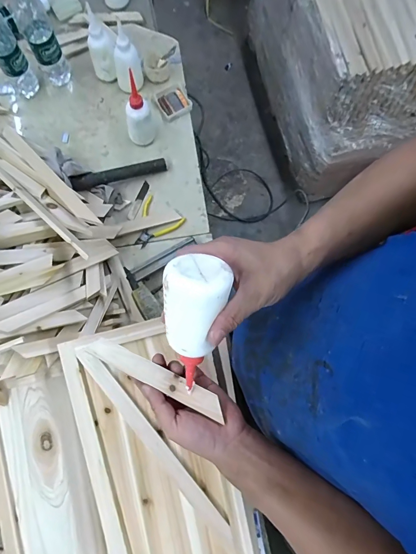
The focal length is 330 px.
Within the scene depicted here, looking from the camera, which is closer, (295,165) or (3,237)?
(3,237)

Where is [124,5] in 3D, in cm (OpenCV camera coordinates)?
(-22.8, -71.5, 93.5)

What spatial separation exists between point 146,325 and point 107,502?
294 millimetres

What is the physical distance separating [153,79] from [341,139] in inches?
26.92

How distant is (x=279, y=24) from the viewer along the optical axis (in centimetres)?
129.5

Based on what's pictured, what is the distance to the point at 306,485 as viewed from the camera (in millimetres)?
352

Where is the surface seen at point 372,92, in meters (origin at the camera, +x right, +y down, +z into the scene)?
(0.493, -0.553, 1.107)

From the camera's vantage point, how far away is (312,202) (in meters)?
1.515

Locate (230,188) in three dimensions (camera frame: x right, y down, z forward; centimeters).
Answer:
(9.3, -39.1, 154.1)

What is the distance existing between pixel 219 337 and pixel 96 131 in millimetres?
726

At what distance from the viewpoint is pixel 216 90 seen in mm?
1718

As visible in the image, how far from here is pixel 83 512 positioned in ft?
1.892

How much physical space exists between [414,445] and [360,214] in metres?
0.226

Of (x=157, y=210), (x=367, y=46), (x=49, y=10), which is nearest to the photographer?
(x=157, y=210)

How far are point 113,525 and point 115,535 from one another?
0.015 metres

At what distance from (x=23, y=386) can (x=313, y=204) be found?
4.351 ft

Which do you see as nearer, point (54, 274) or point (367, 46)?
point (54, 274)

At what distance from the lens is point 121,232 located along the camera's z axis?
74.0 cm

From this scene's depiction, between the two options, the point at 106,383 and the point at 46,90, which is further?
the point at 46,90

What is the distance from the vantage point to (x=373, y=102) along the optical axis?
3.736ft

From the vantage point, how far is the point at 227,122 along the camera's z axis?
1.619 meters

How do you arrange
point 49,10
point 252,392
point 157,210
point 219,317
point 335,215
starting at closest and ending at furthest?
point 219,317
point 335,215
point 252,392
point 157,210
point 49,10

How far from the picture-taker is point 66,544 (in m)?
0.557
